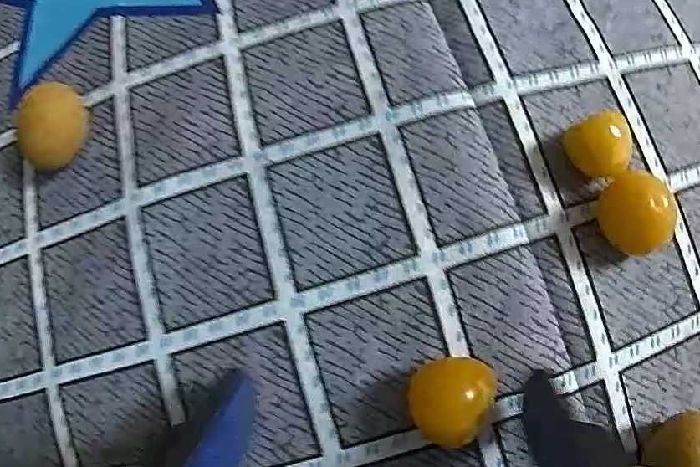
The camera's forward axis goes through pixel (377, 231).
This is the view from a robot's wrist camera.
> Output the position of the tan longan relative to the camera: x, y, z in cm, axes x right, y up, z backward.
(7.7, -5.2, -10.7)
